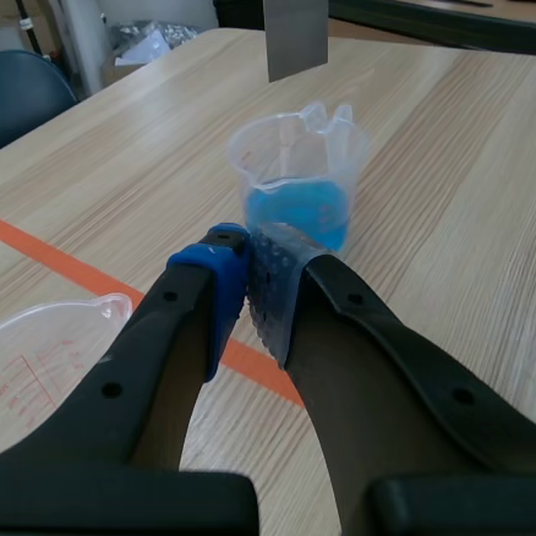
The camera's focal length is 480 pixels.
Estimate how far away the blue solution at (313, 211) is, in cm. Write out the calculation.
Actual span ~ 7.2 cm
Endpoints: (251, 194), (349, 221)
Apparent span = sqrt((349 - 251)**2 + (221 - 194)**2) = 102 px
Distance from the camera = focal length * actual span / apparent span = 480 * 7.2 / 102 = 33.9 cm
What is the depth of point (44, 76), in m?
0.67
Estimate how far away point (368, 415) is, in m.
0.07
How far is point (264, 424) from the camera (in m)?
0.27
